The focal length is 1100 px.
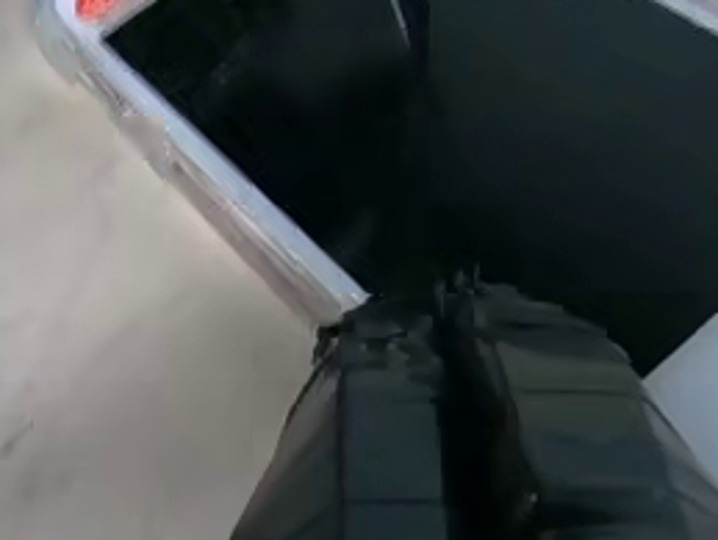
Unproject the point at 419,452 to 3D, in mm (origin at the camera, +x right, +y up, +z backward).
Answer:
(4, -12, -70)

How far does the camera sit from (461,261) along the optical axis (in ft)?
0.36

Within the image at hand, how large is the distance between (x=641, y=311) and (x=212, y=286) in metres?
0.05

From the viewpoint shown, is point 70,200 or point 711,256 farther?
point 70,200

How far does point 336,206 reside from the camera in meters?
0.12

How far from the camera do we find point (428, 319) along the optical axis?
93mm

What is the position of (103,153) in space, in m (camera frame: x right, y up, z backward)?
(-0.032, 0.015, -0.135)

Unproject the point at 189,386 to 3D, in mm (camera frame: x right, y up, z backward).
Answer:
(-18, -13, -118)

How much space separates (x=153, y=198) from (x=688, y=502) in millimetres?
81

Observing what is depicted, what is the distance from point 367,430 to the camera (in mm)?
72

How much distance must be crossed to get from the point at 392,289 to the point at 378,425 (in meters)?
0.04

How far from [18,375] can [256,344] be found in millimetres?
28

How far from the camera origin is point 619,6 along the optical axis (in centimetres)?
12.3

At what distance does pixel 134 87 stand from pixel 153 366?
0.03 meters

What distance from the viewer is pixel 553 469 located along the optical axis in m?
0.07

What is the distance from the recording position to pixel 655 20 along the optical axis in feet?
0.40

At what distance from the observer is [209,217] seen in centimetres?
12.7

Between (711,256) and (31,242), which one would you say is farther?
(31,242)

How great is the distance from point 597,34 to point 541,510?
7.1 centimetres

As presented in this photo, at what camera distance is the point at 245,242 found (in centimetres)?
12.1
